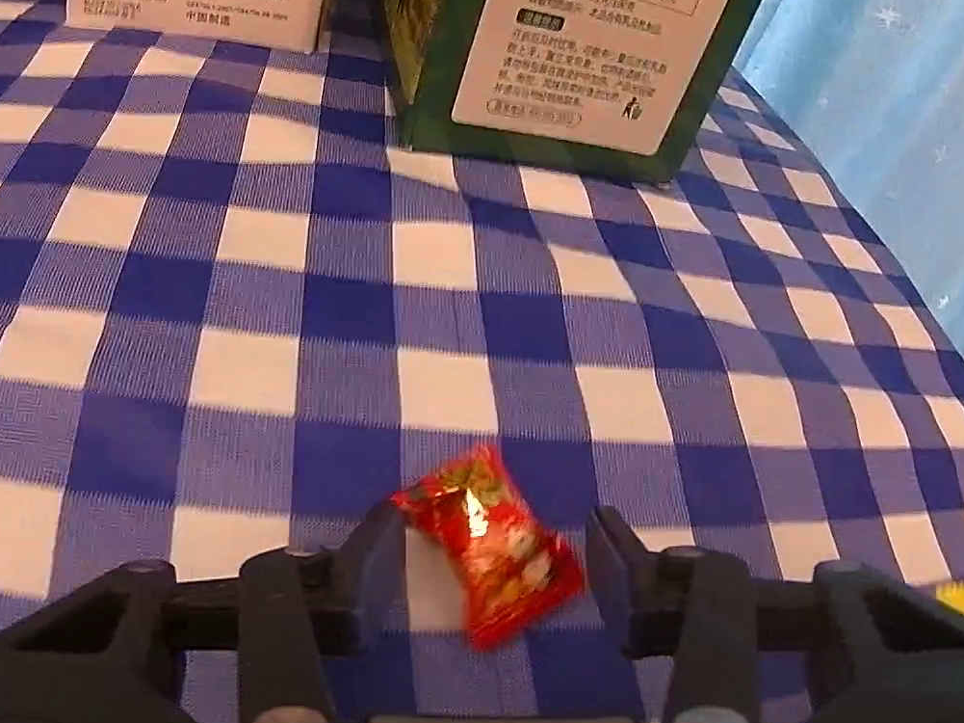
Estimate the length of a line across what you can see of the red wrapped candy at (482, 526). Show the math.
True size ≈ 4.5 cm
Edge pixels: (447, 462), (536, 623)
Size in pixels = √((536 − 447)² + (623 − 462)²) = 184 px
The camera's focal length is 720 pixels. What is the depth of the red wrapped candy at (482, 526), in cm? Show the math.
Depth = focal length × true size ÷ size in pixels = 720 × 4.5 ÷ 184 = 17.6 cm
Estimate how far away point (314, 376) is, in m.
0.192
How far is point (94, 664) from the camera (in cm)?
6.3
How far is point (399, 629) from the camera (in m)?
0.155
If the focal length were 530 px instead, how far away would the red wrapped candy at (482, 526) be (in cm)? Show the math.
Depth = focal length × true size ÷ size in pixels = 530 × 4.5 ÷ 184 = 13.0 cm
